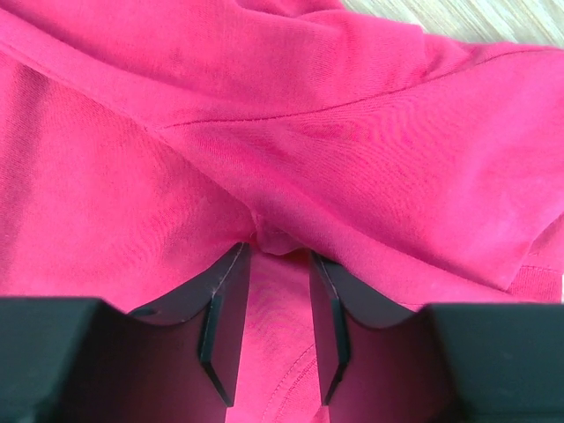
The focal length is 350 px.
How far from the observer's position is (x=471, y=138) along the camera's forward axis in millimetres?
148

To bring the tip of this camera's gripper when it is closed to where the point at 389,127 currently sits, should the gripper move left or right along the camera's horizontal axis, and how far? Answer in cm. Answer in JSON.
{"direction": "right", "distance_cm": 4.7}

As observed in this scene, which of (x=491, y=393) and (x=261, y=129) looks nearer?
(x=491, y=393)

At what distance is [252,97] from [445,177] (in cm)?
9.0

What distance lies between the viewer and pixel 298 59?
131 millimetres

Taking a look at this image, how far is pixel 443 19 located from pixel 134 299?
178 millimetres

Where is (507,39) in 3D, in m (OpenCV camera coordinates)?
(0.102, -0.079, 0.156)

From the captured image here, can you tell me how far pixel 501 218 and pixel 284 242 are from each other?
105 millimetres

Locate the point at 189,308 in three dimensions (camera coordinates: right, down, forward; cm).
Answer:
(-2.1, 2.2, 7.8)

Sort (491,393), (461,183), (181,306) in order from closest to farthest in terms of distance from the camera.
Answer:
(491,393) → (181,306) → (461,183)

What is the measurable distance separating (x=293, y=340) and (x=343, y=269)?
6.8cm

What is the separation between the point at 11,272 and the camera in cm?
13.4

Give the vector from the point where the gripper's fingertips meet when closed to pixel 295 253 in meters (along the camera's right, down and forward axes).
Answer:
(0.008, 0.001, 0.007)

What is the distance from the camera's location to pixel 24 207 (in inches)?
5.14

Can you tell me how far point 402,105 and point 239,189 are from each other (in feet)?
0.245

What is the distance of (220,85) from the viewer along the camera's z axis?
130 mm

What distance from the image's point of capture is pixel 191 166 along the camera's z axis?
13.8 cm

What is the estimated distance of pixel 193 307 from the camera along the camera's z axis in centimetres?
7.8

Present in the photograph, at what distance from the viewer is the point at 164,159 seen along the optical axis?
0.136 m

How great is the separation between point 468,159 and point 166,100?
0.128 meters

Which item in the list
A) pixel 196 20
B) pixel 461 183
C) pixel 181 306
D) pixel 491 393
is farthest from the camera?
pixel 461 183

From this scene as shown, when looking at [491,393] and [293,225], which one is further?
[293,225]

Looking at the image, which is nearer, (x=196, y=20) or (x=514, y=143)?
(x=196, y=20)

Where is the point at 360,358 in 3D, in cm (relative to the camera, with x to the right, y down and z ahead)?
(1.2, 2.2, 5.2)

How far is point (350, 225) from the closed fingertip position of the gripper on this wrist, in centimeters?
3.4

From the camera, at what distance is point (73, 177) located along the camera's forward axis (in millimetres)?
133

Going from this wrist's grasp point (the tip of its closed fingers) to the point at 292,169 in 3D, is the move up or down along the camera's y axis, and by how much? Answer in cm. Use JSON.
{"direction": "up", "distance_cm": 3.5}
